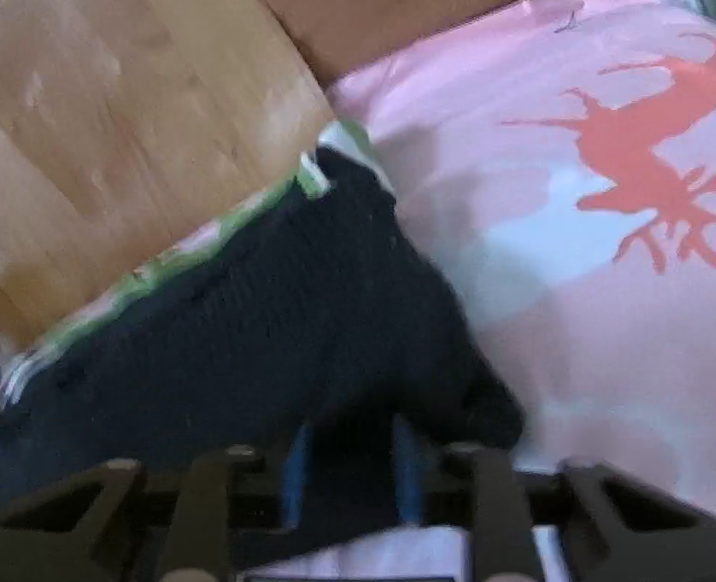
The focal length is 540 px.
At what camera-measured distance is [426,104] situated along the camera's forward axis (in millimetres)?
417

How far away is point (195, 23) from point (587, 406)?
17.95 inches

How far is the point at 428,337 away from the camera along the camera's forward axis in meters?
0.158

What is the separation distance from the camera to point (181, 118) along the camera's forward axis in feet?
1.549

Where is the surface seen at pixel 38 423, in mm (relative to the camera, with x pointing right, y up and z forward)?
(-181, -75, 260)

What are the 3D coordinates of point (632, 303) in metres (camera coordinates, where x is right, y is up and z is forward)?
(0.086, -0.004, 0.154)

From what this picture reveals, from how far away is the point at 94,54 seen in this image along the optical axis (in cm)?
43.3

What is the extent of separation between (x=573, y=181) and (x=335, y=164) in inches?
5.38

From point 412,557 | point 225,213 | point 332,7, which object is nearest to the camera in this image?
point 412,557

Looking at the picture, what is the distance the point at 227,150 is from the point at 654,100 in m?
0.376

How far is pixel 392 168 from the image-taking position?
347 millimetres

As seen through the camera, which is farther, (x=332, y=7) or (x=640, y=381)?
(x=332, y=7)

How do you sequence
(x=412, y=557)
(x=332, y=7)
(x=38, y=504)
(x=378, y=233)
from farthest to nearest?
(x=332, y=7)
(x=378, y=233)
(x=412, y=557)
(x=38, y=504)

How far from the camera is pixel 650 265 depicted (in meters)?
0.161

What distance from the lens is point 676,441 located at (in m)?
0.113

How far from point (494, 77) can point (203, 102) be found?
26.3 centimetres

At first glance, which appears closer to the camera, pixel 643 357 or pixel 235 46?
pixel 643 357

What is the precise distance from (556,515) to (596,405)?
60 mm

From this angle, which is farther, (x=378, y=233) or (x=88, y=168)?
(x=88, y=168)

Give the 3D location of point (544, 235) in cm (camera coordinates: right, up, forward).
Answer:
(7.4, 2.2, 20.3)

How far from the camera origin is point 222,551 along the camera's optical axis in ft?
0.205

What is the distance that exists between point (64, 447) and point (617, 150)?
29.5cm

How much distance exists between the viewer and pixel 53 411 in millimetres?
255
